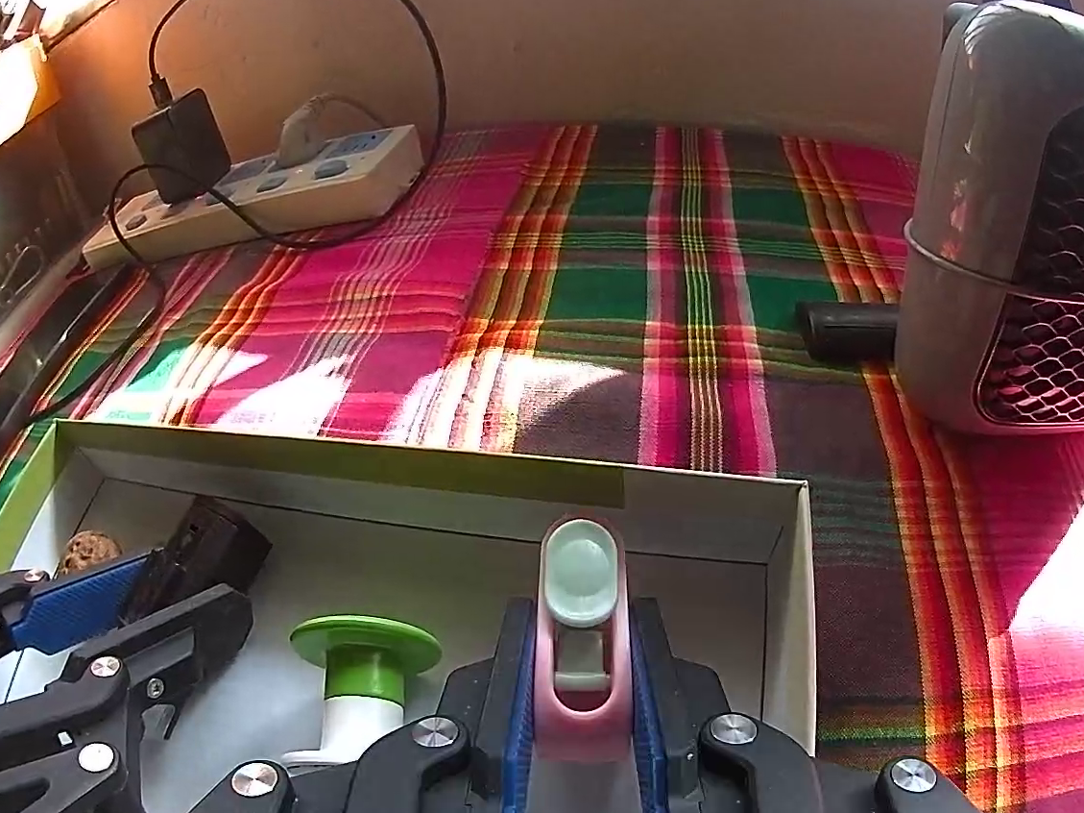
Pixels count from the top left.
> Hey, quick question: would the pink clip seen at (581, 594) be too wide for the gripper if the fingers open to 28 mm? Format: JSON
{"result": false}
> What displacement of the small heater seen at (1046, 194), in camera-frame left/right, up/down and forward/back, would make it coincide with the pink clip seen at (581, 594)? (in mm) Use signs: + is right and down and forward. Format: JSON
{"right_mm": -105, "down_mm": 86, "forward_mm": 20}
